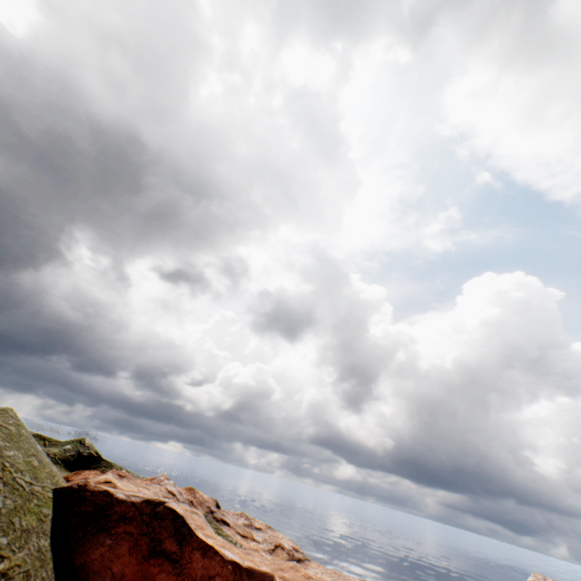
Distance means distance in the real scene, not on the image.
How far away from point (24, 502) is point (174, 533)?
38.0 ft

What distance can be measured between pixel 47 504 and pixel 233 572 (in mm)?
16264

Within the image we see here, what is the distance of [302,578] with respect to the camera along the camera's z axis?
3272cm

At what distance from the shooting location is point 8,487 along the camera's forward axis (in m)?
21.5

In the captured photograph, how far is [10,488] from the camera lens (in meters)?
21.6

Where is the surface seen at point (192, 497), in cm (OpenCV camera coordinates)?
(-1323, 2775, 3903)

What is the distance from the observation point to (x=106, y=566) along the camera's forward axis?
2227 centimetres

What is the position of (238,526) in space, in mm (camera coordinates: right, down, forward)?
(-7575, 34318, 42156)

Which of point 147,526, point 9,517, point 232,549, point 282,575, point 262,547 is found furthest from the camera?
point 262,547

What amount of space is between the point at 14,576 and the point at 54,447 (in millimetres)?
30379

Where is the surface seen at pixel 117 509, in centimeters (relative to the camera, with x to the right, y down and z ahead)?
(-1496, 1896, 2512)

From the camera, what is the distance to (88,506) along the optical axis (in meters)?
24.7

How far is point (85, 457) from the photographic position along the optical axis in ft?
137

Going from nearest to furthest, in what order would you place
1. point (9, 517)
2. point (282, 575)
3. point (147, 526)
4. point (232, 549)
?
point (9, 517)
point (147, 526)
point (232, 549)
point (282, 575)

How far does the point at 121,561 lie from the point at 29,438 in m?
14.2

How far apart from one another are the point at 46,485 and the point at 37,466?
74.7 inches

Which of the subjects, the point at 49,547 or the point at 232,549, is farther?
the point at 232,549

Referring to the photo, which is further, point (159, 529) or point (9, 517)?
point (159, 529)

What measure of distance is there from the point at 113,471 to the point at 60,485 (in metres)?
7.84

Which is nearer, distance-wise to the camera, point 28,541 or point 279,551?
point 28,541

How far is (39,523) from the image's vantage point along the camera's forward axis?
21.7 metres

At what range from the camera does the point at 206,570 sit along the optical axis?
23.8m

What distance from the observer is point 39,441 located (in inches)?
1718
